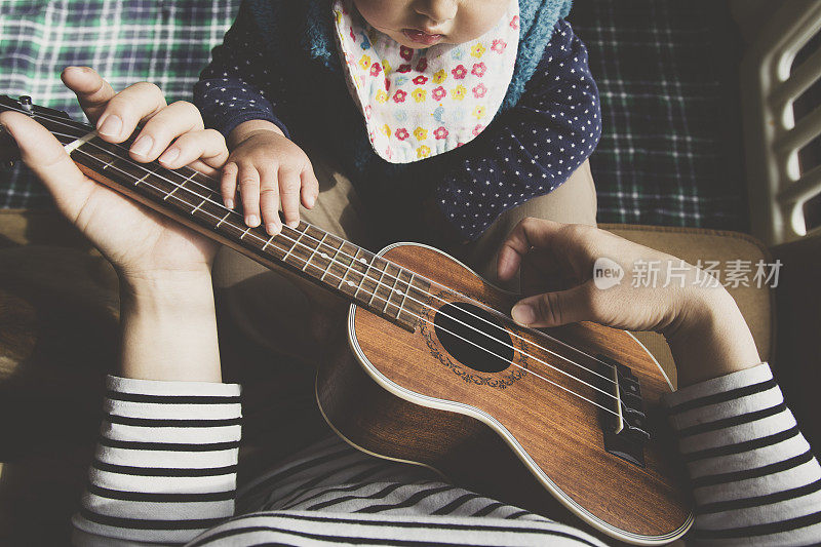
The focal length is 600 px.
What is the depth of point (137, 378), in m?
0.323
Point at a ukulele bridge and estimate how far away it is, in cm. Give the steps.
Position in the image: (625, 416)
Opposite edges: (618, 361), (631, 463)
Apparent size = √((631 - 618)² + (463 - 361)²) = 103 px
Actual size ≈ 6.0 cm
Depth = focal length · actual size / apparent size = 600 · 6.0 / 103 = 35.0 cm
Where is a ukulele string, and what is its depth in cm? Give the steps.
Position in the image: (365, 275)
Opposite edges: (41, 115), (612, 382)
Apparent size = √((612 - 41)² + (382 - 115)²) = 630 px
Actual size ≈ 38.7 cm
Depth = focal length · actual size / apparent size = 600 · 38.7 / 630 = 36.9 cm
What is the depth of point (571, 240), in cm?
36.9
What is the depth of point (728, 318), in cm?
35.5
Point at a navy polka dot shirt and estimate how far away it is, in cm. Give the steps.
Position in the image: (459, 172)
Opposite edges: (194, 89), (591, 151)
Apparent size = √((591 - 194)² + (151 - 89)²) = 402 px
Actual size ≈ 27.2 cm
Depth = focal length · actual size / apparent size = 600 · 27.2 / 402 = 40.6 cm
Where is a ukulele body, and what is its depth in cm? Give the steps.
Position in the image: (504, 409)
Opposite edges: (350, 339), (689, 499)
Apparent size = √((689 - 350)² + (499 - 339)²) = 375 px
Actual size ≈ 21.4 cm
Depth = focal length · actual size / apparent size = 600 · 21.4 / 375 = 34.2 cm
